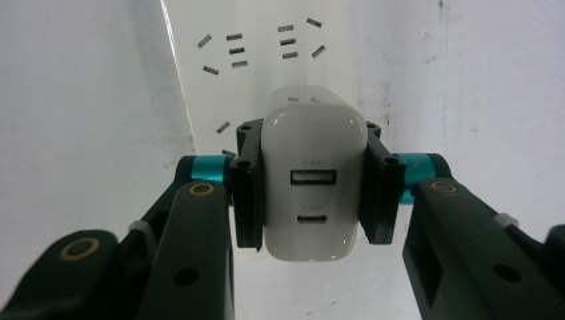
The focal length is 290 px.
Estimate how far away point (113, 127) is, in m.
0.170
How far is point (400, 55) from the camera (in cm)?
17.7
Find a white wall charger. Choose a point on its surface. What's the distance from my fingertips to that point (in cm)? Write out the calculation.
Where the fingertips would meet: pixel (305, 176), depth: about 11.2 cm
White wall charger: pixel (315, 130), depth: about 8.8 cm
Ahead = object depth - fingertip depth = 8.8 - 11.2 = -2.4 cm
Right of the fingertips: about 0.1 cm
Down from the fingertips: about -1.6 cm
Total distance = sqrt(ahead^2 + right^2 + down^2) = sqrt((-2.4)^2 + 0.1^2 + (-1.6)^2) = 2.9 cm
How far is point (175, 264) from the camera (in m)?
0.052
